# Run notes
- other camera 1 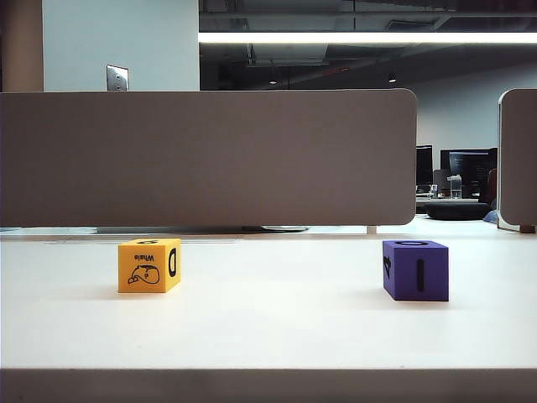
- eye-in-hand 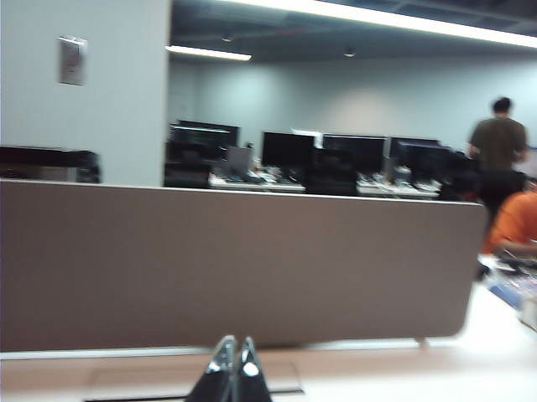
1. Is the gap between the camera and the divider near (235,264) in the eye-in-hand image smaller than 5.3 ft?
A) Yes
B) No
A) Yes
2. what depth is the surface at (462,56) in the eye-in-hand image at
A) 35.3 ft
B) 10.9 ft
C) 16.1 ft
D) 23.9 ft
C) 16.1 ft
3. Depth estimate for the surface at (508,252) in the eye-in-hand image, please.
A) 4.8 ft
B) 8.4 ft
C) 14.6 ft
A) 4.8 ft
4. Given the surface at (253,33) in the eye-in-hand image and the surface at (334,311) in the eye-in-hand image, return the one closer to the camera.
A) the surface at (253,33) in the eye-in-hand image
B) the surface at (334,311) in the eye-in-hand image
B) the surface at (334,311) in the eye-in-hand image
